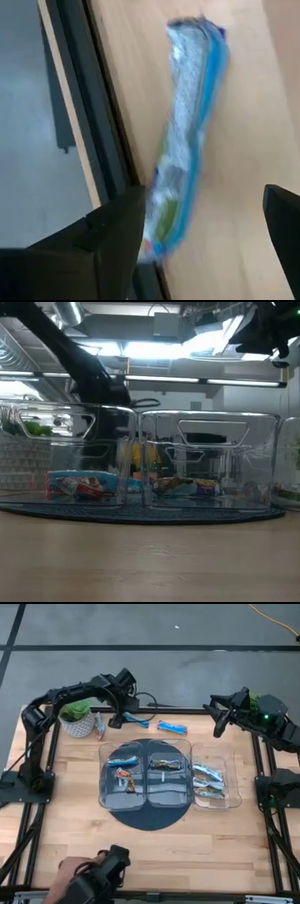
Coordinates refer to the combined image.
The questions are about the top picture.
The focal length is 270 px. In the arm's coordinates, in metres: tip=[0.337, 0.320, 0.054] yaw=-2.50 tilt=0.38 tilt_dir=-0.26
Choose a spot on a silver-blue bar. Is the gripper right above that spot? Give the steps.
Silver-blue bar: at (183, 143)
Where the gripper would land: (213, 178)
Offset right in the picture: about -0.012 m
Offset up in the picture: about 0.023 m
Picture right, in the arm's axes = (cos(yaw), sin(yaw)) = (cos(-2.50), sin(-2.50)) = (-0.801, -0.598)
Picture up, in the arm's axes = (-sin(yaw), cos(yaw)) = (0.598, -0.801)
Move = offset right * picture right + offset up * picture up = -0.012 * (-0.801, -0.598) + 0.023 * (0.598, -0.801) = (0.023, -0.011) m
Target = tip + move = (0.337, 0.320) + (0.023, -0.011) = (0.360, 0.309) m
Length of the move = sqrt(0.023^2 + (-0.011)^2) = 0.025 m
Lined up (within 0.02 m)? 0.025 >= 0.02, so no
